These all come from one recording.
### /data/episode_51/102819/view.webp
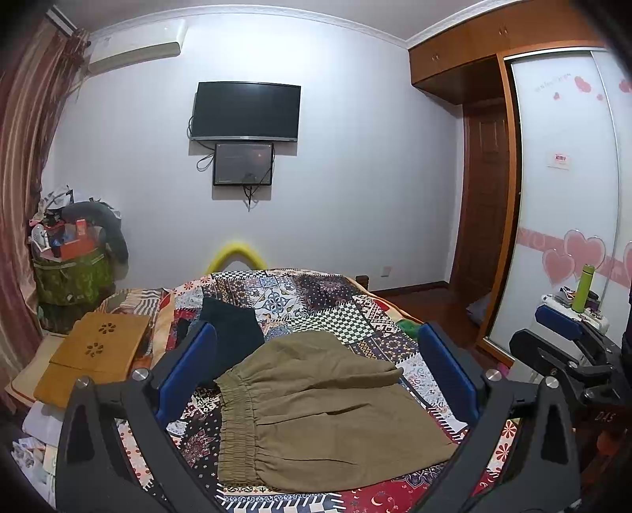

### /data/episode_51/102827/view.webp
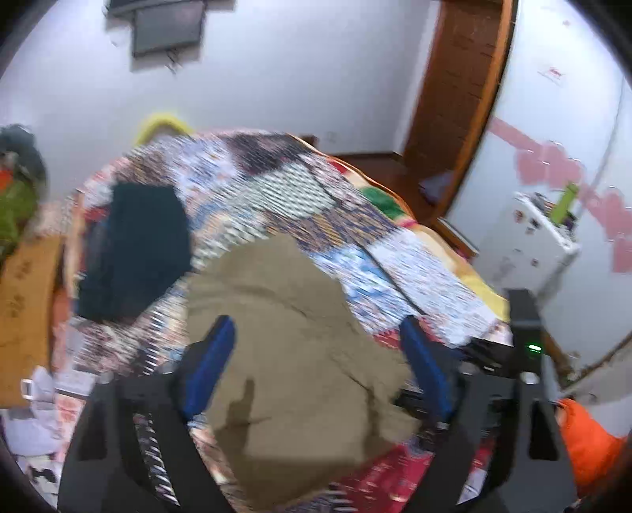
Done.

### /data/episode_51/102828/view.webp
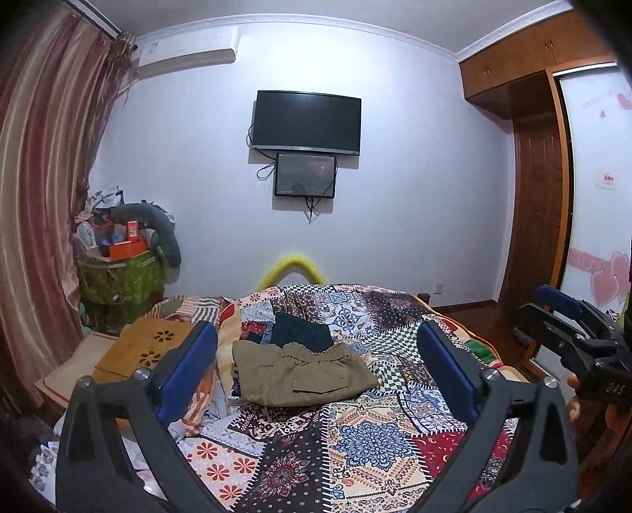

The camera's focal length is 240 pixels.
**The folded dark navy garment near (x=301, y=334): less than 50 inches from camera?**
Yep

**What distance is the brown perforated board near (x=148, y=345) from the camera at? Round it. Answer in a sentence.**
The distance from the camera to the brown perforated board near (x=148, y=345) comes out to 24 inches.

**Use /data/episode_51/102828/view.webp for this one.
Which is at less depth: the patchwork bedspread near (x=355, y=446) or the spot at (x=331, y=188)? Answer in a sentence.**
When the patchwork bedspread near (x=355, y=446) and the spot at (x=331, y=188) are compared by distance to the camera, the closer is the patchwork bedspread near (x=355, y=446).

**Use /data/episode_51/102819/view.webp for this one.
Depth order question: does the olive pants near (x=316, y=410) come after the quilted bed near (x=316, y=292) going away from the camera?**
Nope

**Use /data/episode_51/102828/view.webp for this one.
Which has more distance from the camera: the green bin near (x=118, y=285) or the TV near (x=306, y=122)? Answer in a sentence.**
Comparing the TV near (x=306, y=122) with the green bin near (x=118, y=285), the object at greater depth is the TV.

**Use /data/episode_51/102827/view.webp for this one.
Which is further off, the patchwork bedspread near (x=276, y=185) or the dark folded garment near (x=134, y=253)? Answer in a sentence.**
Checking the patchwork bedspread near (x=276, y=185) against the dark folded garment near (x=134, y=253), the farther from the camera turns out to be the patchwork bedspread.

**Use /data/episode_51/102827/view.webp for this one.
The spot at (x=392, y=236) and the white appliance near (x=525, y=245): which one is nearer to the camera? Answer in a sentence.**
Out of the spot at (x=392, y=236) and the white appliance near (x=525, y=245), closest to the camera is the spot at (x=392, y=236).

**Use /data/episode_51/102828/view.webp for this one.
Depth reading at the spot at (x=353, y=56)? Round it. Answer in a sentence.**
In camera coordinates, the spot at (x=353, y=56) has a depth of 56 inches.

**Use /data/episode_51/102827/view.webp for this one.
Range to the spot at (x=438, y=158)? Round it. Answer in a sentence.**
From the lens, the spot at (x=438, y=158) is about 74 inches away.

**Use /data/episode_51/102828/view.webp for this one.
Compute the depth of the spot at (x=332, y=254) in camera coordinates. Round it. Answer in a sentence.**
The depth at the spot at (x=332, y=254) is 69 inches.

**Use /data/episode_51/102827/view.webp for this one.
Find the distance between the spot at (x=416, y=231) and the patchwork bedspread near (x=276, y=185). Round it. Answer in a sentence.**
Going straight from the spot at (x=416, y=231) to the patchwork bedspread near (x=276, y=185) covers 15 inches.

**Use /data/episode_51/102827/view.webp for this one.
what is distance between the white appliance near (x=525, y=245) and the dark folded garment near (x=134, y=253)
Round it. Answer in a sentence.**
Taking depth into account, the white appliance near (x=525, y=245) and the dark folded garment near (x=134, y=253) are 49 inches apart.

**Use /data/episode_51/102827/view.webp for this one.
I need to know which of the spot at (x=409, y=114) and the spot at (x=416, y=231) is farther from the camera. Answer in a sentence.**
Of the pair the spot at (x=409, y=114) and the spot at (x=416, y=231), the one farther out is the spot at (x=409, y=114).

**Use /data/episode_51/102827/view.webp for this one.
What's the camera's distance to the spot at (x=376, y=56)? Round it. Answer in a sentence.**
The picture puts the spot at (x=376, y=56) at a depth of 56 inches.

